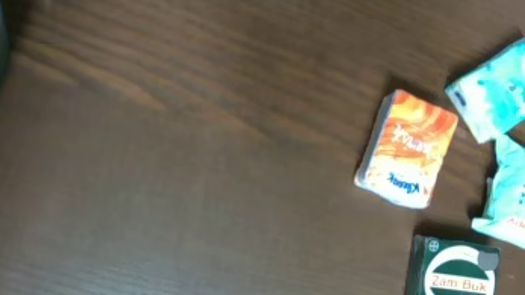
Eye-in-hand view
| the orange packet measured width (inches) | 2.1 |
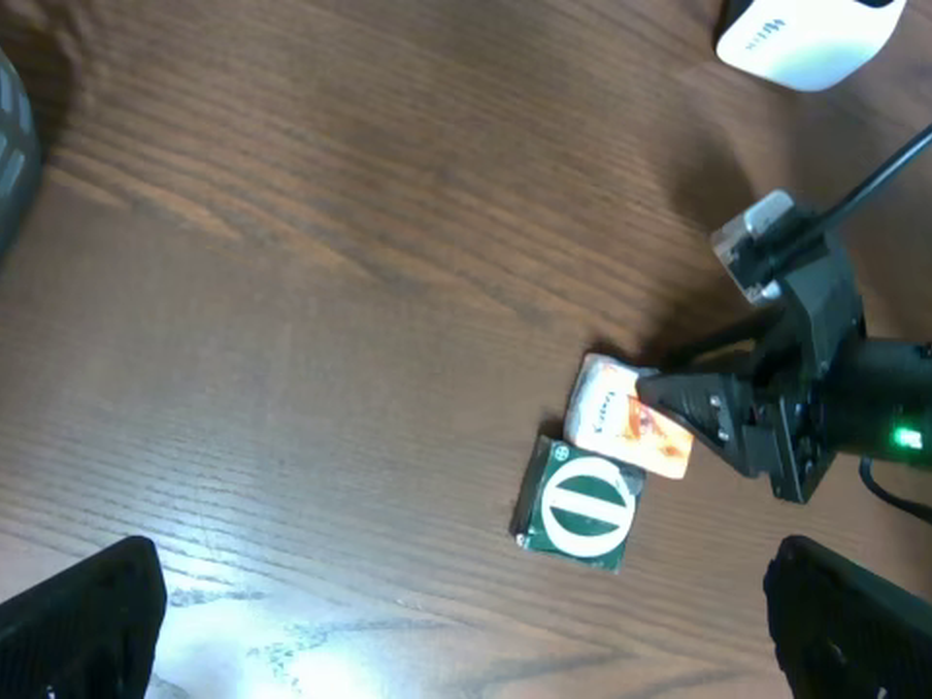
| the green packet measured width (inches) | 2.6 |
